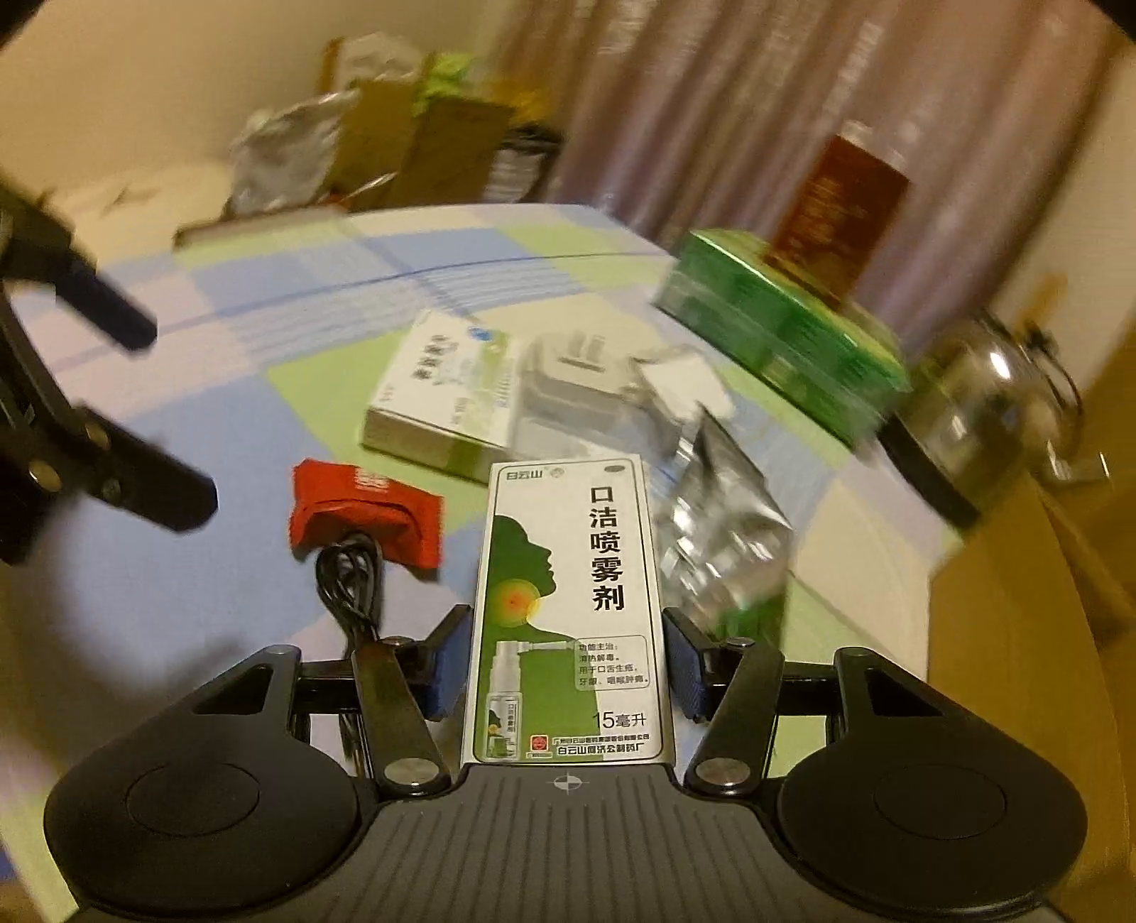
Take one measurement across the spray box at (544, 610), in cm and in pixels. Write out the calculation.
Physical size ~ 4.9 cm
Edges: (475, 611), (660, 609)
Size in the image = sqrt((660 - 475)**2 + (611 - 609)**2) = 185 px
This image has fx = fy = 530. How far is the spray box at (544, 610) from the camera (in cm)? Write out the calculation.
Distance = focal length * physical size / size in the image = 530 * 4.9 / 185 = 14.0 cm
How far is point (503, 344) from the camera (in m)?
0.290
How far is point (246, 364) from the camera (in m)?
0.232
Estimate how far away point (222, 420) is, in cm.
20.2
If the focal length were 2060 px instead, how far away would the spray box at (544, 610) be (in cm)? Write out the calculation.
Distance = focal length * physical size / size in the image = 2060 * 4.9 / 185 = 54.6 cm
